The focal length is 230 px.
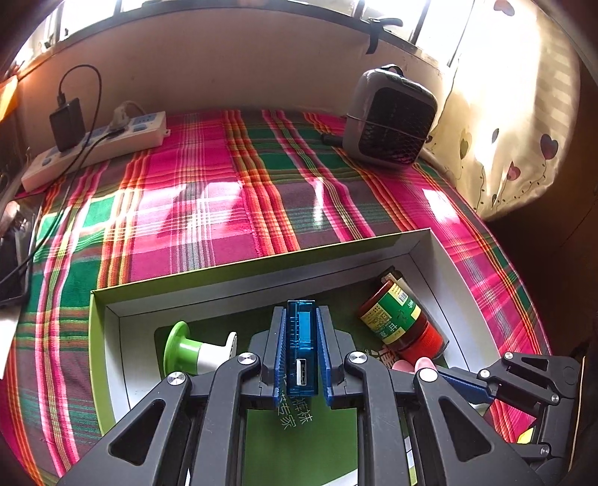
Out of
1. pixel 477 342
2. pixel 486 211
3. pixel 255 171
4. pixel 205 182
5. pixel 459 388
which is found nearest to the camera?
pixel 459 388

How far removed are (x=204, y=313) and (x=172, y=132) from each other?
0.28 m

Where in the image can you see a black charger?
[67, 123]

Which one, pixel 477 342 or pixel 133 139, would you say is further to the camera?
pixel 133 139

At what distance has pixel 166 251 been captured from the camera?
0.495 feet

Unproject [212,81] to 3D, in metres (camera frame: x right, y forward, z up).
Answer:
(-0.144, 0.284, 0.286)

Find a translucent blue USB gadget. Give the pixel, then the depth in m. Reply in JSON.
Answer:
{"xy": [302, 347], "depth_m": 0.111}

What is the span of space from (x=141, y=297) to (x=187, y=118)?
0.32 metres

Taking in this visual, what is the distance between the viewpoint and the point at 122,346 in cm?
10.3

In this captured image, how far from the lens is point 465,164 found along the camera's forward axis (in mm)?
402

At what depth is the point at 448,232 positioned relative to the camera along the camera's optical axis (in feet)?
0.81

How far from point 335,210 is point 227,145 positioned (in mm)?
157

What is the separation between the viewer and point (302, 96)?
0.35 meters

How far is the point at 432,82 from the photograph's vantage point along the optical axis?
350 millimetres

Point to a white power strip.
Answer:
(100, 148)

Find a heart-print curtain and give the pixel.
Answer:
(523, 123)

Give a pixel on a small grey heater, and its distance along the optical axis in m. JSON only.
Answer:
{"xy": [391, 116], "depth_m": 0.230}

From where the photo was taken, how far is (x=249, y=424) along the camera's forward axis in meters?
0.10

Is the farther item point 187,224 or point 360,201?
point 360,201

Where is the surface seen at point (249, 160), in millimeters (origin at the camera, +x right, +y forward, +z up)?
(-55, 240, 105)

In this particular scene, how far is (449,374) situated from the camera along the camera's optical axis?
0.10m

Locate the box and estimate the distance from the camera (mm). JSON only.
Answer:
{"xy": [261, 269], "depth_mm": 128}

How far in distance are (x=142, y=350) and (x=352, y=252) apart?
14.9 centimetres
